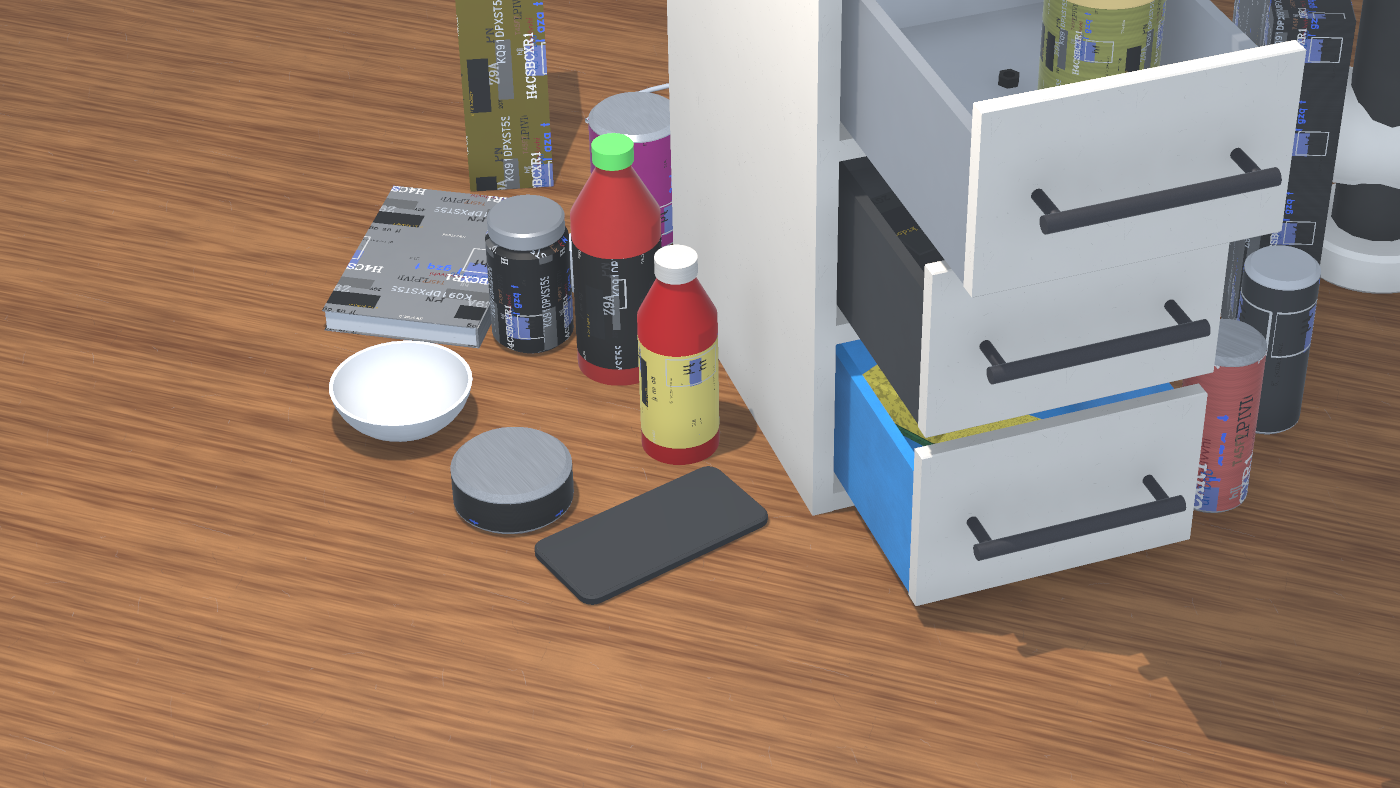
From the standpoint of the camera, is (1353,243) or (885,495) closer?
(885,495)

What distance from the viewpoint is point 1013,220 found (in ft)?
4.980

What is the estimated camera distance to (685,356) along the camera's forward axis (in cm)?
185.2

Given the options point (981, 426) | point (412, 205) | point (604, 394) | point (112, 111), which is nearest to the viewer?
point (981, 426)

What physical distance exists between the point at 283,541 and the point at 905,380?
462 mm

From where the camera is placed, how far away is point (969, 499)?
171.8 cm

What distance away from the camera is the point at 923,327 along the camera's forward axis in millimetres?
1630

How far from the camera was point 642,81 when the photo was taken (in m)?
2.346

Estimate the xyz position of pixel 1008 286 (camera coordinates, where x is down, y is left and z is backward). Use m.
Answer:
(-0.062, -0.179, -1.545)

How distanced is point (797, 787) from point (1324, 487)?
1.564ft

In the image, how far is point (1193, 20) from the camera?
162.1 centimetres

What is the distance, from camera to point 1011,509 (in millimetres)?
1736

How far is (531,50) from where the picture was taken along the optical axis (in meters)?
2.131

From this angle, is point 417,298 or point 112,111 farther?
point 112,111

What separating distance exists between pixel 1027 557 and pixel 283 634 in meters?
0.496

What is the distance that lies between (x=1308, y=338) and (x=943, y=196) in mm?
443

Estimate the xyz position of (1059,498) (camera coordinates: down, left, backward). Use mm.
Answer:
(68, -235, -1744)
